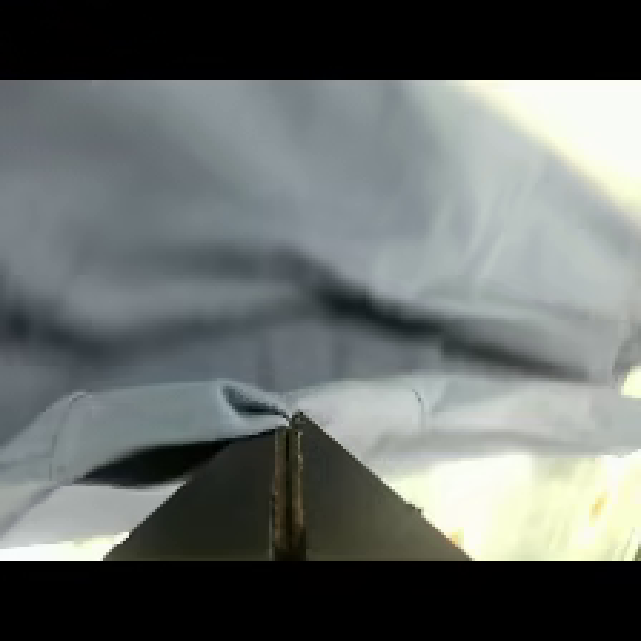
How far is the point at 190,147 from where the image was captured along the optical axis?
0.256 meters

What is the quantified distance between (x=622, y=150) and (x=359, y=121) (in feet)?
0.884

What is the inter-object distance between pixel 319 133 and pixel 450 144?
9.3 cm

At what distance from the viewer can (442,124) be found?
1.132ft

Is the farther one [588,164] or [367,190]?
[588,164]

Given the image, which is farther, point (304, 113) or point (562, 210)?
point (562, 210)

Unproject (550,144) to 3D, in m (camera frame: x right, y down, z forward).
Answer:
(0.154, -0.114, 0.419)

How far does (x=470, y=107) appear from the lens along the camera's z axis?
0.355 metres

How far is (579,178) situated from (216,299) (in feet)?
0.956

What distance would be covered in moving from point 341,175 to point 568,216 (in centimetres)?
22.0

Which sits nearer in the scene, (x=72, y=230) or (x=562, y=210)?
(x=72, y=230)

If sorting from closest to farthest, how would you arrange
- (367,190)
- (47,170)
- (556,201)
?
1. (47,170)
2. (367,190)
3. (556,201)

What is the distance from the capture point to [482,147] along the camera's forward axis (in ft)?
1.226

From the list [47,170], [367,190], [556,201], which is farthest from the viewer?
[556,201]

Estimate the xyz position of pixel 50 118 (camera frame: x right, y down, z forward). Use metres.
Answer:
(-0.079, -0.068, 0.220)

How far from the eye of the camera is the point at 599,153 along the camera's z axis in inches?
18.22

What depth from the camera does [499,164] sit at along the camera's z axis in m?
0.390

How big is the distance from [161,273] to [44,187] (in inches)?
2.23

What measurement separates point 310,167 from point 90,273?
0.107m

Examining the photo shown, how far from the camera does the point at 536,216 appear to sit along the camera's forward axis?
1.426ft

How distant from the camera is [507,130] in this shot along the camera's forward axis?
1.261 ft

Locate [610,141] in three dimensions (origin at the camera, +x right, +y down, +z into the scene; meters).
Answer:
(0.213, -0.129, 0.468)

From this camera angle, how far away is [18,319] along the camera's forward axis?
0.235 meters
